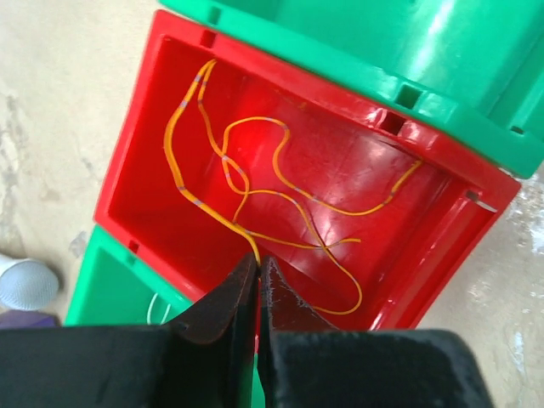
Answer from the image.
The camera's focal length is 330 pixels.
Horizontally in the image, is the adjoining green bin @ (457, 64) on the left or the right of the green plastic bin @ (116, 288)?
right
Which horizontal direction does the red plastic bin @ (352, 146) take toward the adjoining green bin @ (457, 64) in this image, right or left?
right
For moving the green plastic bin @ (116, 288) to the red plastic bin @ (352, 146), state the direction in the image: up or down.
up
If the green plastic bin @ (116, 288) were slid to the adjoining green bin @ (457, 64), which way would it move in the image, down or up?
up
